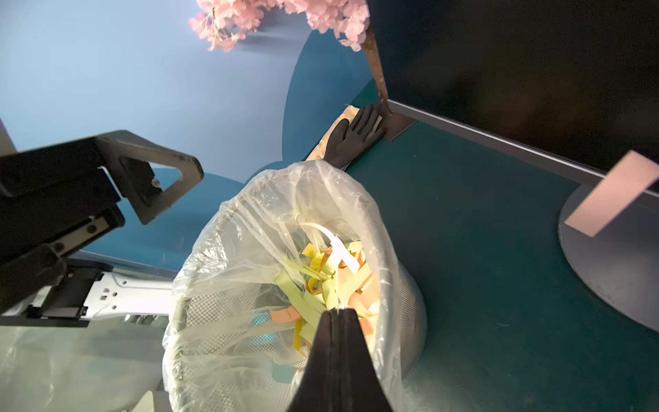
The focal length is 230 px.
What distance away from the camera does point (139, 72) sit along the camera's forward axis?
0.46 metres

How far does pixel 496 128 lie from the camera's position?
0.23m

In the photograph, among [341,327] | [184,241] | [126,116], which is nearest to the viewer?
[341,327]

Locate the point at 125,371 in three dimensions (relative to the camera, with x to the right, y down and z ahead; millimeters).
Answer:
(-482, 392, 542)

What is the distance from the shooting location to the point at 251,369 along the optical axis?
0.859 ft

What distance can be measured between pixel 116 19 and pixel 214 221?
0.42m

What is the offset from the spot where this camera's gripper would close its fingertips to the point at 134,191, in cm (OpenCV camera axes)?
(-14.1, -5.1, 7.0)

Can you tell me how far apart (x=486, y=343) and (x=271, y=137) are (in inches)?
24.85

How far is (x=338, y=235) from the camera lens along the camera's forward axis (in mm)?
384

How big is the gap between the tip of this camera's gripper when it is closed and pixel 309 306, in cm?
29.4

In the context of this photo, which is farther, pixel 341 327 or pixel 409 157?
pixel 409 157

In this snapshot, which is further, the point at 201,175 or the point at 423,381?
the point at 423,381

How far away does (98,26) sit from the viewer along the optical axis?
40.6cm

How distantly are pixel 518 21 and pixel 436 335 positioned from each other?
37.0 cm

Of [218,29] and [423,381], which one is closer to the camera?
[423,381]

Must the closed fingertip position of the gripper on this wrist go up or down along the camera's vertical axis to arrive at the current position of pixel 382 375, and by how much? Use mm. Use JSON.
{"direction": "down", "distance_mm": 51}

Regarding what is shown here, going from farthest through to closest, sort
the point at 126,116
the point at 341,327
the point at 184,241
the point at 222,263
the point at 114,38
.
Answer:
the point at 184,241 → the point at 126,116 → the point at 114,38 → the point at 222,263 → the point at 341,327

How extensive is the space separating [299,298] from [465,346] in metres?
0.25

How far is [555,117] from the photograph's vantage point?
18.2cm

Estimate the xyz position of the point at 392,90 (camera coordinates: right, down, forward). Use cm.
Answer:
(8.5, -12.9, 31.4)

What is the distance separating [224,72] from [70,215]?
0.49 m

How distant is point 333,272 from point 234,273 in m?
0.17

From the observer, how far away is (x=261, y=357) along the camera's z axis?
0.28 meters

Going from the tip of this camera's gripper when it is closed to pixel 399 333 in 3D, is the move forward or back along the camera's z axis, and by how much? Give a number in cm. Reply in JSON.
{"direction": "forward", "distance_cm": 5.9}

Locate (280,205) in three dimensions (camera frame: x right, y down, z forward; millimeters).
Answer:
(-60, 14, 279)

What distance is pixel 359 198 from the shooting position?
7.61 inches

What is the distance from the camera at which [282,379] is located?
0.28m
